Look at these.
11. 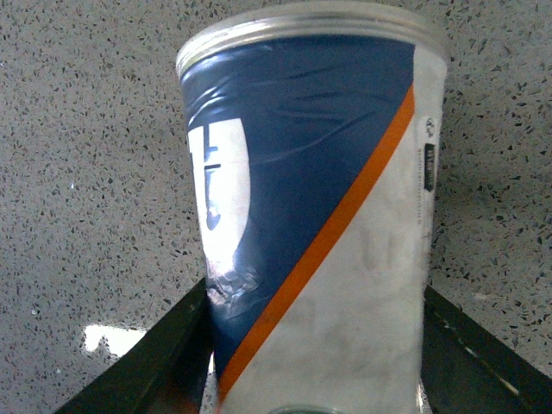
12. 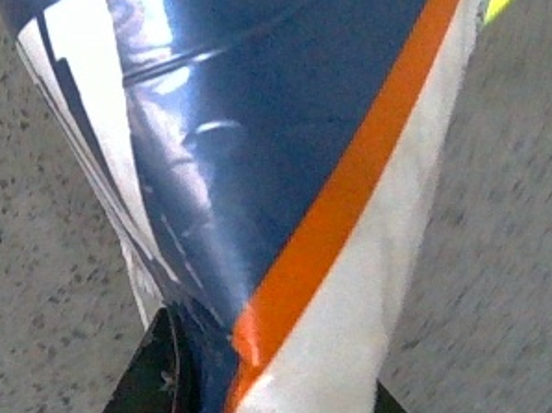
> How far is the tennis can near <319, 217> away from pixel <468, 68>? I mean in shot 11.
91 millimeters
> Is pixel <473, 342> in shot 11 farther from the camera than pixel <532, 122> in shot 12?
no
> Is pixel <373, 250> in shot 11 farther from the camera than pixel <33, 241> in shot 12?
no
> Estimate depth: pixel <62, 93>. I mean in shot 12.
85 millimeters
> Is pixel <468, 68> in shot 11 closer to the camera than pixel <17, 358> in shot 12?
yes
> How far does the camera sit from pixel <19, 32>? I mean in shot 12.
89 millimeters
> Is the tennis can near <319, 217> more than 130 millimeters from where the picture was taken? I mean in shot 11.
no
